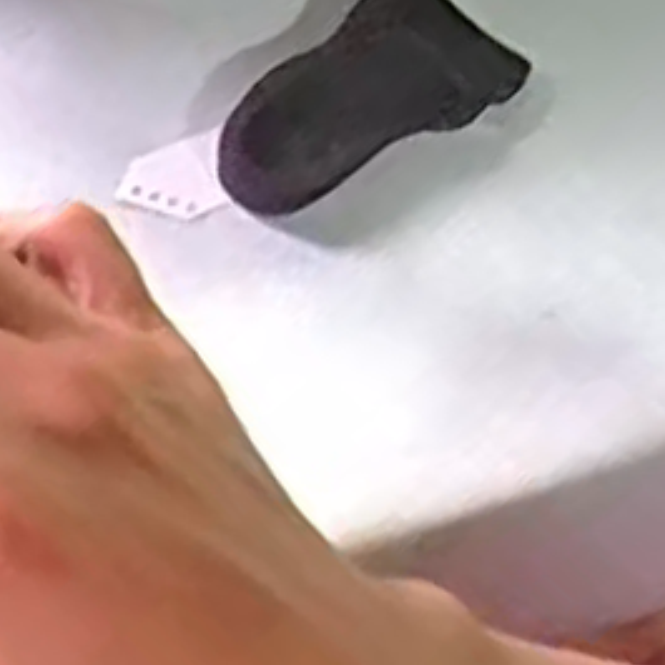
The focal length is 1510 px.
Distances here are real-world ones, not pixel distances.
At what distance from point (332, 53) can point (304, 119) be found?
0.091 ft

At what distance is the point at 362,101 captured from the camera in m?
0.490

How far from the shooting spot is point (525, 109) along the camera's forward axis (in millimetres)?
506

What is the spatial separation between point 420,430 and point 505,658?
20.3cm

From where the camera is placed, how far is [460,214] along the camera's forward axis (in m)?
0.479

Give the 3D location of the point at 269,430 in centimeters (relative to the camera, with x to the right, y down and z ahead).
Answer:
(-1.9, 2.9, 45.0)

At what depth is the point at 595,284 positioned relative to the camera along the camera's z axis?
1.550 ft

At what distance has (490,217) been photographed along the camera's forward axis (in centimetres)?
48.0

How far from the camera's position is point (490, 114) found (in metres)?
0.506

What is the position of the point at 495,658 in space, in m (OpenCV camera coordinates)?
(0.025, 0.050, 0.240)

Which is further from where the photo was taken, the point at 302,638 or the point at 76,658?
the point at 302,638

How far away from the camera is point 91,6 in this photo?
529 millimetres

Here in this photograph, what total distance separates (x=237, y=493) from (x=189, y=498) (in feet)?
0.041

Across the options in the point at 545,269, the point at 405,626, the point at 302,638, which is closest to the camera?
the point at 302,638

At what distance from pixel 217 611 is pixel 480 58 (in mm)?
359

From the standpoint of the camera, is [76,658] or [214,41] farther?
[214,41]

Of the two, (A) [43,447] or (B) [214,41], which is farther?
(B) [214,41]

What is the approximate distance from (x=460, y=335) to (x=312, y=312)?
4.5cm

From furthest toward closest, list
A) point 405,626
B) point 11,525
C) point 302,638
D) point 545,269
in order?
point 545,269 > point 405,626 > point 302,638 > point 11,525

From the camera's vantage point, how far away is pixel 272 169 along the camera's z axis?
1.540 ft

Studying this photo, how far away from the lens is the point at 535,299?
1.536 feet

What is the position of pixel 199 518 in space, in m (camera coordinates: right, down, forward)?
(-0.018, 0.025, 0.203)
